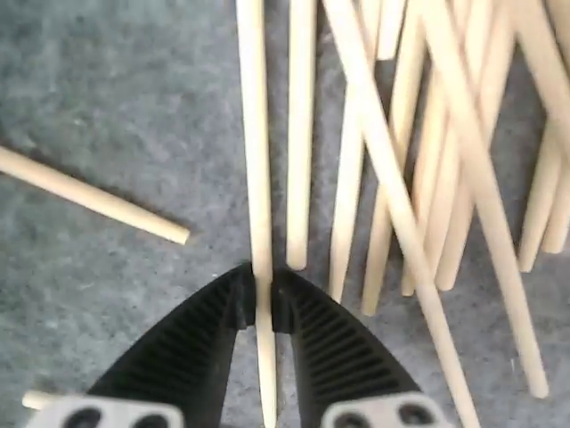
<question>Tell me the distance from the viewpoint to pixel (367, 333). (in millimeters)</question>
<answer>About 95mm.</answer>
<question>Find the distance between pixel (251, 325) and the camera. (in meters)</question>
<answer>About 0.114m.</answer>
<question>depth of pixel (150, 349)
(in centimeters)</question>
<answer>About 8.9cm.</answer>
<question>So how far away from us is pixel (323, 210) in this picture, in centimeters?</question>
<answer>About 11.0cm.</answer>
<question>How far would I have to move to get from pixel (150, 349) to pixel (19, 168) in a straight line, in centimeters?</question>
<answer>About 5.6cm.</answer>
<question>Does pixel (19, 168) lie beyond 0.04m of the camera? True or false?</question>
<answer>True.</answer>
